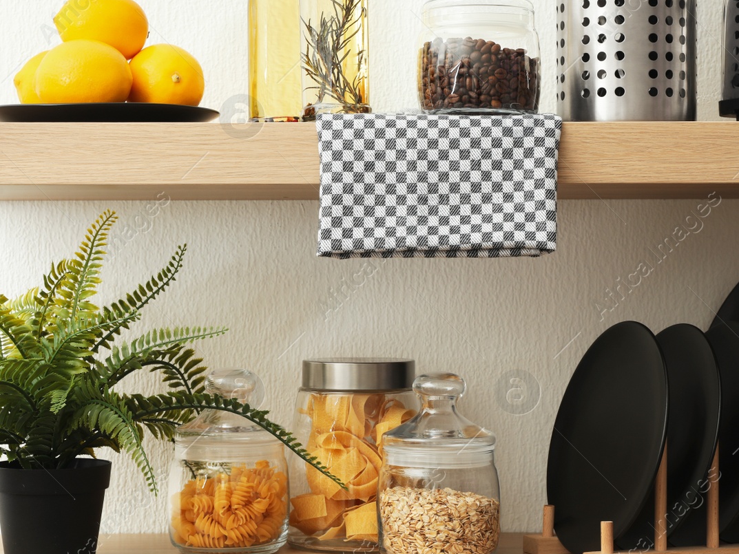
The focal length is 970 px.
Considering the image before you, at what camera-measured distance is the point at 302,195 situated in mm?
1004

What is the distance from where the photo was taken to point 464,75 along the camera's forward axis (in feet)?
3.00

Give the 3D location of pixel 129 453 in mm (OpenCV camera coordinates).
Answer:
(-273, 200, 1110)

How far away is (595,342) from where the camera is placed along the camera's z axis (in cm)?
106

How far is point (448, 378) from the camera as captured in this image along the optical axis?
96 cm

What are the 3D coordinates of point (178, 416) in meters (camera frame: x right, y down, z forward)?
(-0.19, 0.14, 0.99)

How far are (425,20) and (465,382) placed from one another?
411 mm

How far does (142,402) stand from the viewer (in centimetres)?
96

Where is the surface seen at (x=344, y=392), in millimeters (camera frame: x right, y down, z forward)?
(-26, 120, 1006)

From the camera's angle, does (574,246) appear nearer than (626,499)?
No

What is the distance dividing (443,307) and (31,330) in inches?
17.9

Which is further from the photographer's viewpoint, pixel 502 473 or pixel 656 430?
pixel 502 473

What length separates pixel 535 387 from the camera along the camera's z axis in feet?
3.69

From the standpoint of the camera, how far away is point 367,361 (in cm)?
101

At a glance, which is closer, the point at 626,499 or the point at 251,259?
the point at 626,499

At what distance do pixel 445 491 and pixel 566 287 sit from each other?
1.03ft

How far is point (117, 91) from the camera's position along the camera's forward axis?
0.92 meters

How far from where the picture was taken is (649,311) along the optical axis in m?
1.13

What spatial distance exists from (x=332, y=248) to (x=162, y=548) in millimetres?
405

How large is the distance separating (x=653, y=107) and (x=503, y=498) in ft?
1.58

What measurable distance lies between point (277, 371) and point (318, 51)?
37 centimetres
